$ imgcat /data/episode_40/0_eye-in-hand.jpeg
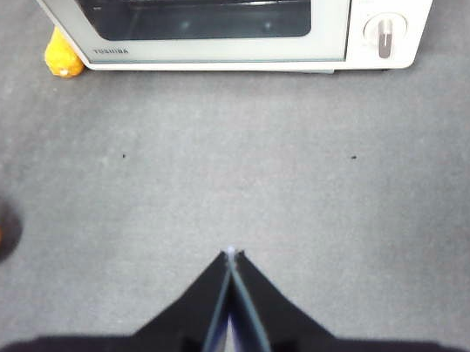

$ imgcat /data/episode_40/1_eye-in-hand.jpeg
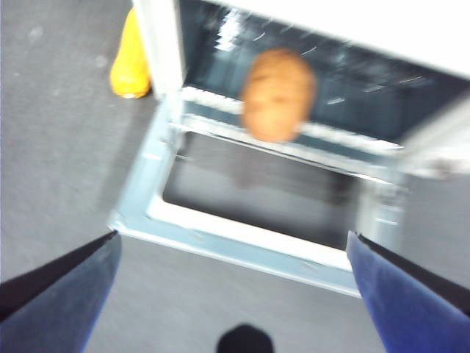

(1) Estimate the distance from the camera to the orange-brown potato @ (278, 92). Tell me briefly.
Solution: About 27.8 centimetres from the camera.
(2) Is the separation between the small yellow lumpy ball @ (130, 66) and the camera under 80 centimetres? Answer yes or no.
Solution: Yes
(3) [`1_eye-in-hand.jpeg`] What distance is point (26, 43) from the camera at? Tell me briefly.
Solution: It's roughly 41.1 centimetres from the lens.
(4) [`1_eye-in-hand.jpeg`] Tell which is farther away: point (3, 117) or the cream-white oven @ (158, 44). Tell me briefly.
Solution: Point (3, 117) lies farther out.
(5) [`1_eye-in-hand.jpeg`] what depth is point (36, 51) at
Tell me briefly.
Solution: I'd estimate 40.9 centimetres.
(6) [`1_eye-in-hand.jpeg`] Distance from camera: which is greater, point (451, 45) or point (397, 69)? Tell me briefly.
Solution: That's point (397, 69).
